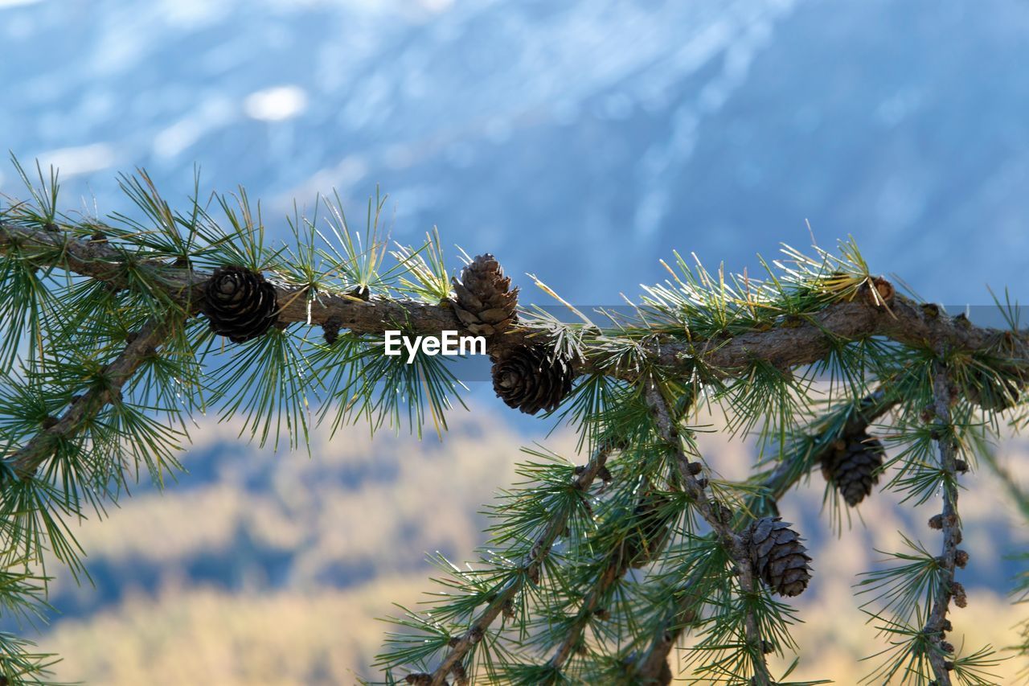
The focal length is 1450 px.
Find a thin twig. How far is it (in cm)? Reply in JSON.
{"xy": [948, 524], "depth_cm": 48.5}
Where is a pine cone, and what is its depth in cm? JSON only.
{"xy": [532, 379], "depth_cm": 45.2}
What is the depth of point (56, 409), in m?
0.43
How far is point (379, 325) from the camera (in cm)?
45.9
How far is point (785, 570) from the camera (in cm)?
43.8
